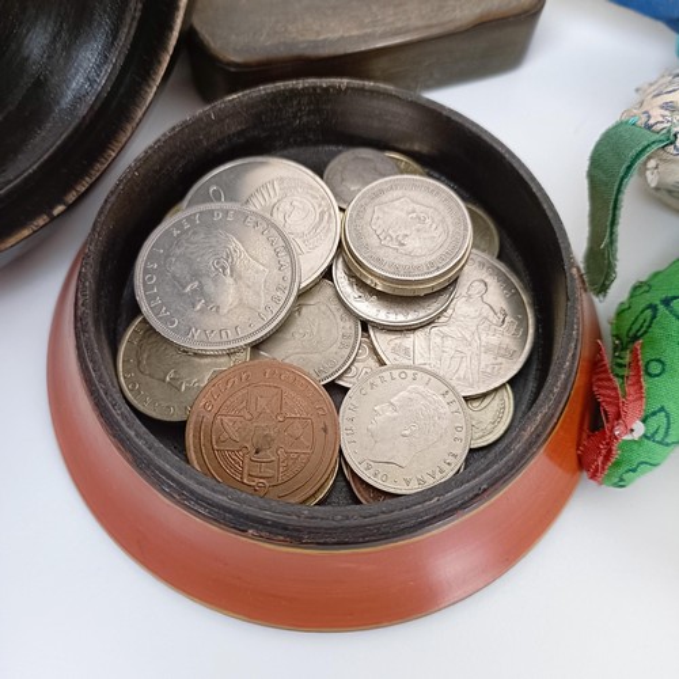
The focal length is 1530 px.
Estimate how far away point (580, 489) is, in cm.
28.6
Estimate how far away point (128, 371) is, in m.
0.281
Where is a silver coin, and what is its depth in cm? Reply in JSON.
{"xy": [216, 277], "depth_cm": 28.6}
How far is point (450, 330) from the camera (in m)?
0.291
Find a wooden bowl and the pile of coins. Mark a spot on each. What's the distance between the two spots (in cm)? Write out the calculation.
Wooden bowl: at (334, 533), depth ~ 24.8 cm
Pile of coins: at (326, 319), depth ~ 29.0 cm
Difference in the image plane ~ 3.5 cm
Depth difference = 29.0 - 24.8 = 4.2 cm
Distance = sqrt(difference in the image plane**2 + depth difference**2) = sqrt(3.5**2 + 4.2**2) = 5.5 cm
